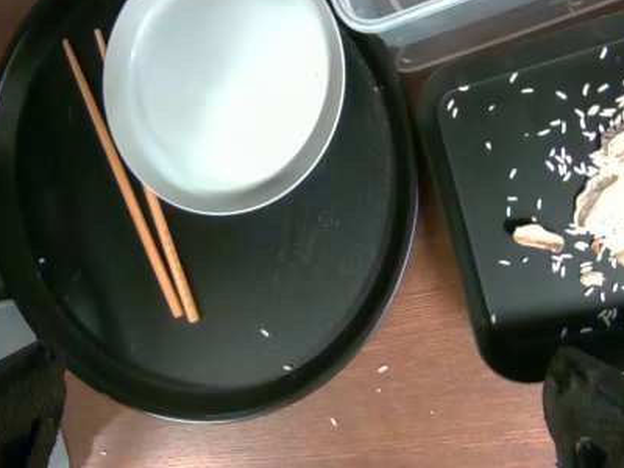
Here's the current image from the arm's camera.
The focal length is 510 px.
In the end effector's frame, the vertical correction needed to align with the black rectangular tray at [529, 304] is 5 inches down.
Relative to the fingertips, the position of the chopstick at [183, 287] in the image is higher.
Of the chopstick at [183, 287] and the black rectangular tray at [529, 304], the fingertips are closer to the black rectangular tray.
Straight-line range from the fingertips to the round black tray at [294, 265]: 11 inches.
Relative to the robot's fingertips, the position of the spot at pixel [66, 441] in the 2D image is lower.
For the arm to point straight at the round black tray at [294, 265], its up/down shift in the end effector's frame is 5 inches down.
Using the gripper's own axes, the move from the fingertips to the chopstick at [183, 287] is 4 inches left, 6 inches down and 10 inches forward.
